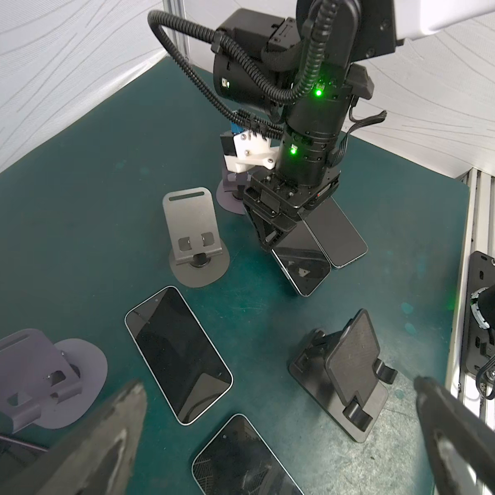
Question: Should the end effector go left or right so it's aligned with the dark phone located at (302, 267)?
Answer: right

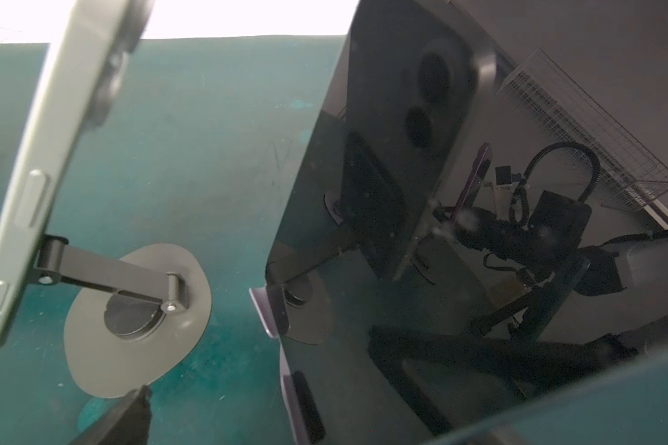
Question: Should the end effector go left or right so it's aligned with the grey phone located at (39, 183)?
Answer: left

